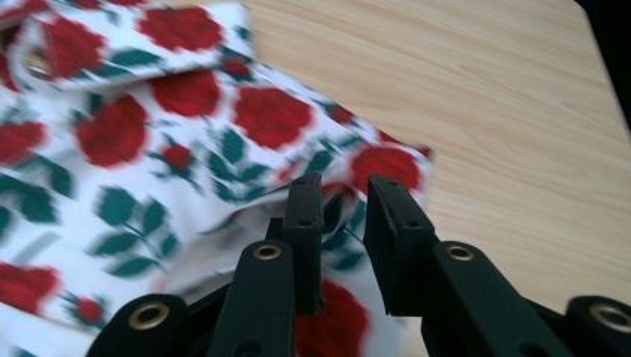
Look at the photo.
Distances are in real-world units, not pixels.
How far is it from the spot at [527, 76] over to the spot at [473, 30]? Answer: 5.5 cm
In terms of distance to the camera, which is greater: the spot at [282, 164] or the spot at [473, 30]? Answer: the spot at [473, 30]
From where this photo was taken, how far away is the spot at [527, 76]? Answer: 23.2 cm
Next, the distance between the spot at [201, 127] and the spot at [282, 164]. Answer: 4.3 cm
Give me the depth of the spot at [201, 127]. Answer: 15.7 cm
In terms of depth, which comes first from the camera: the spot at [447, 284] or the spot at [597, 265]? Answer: the spot at [447, 284]
